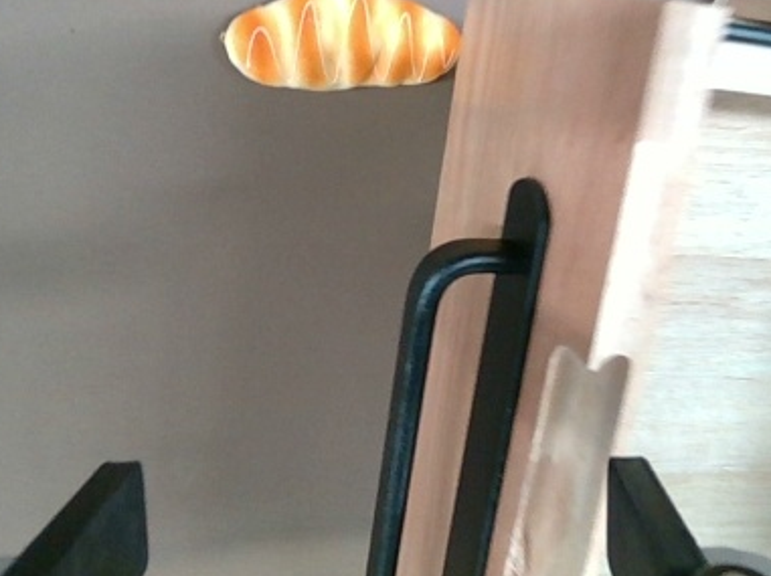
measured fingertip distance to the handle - 8.6 cm
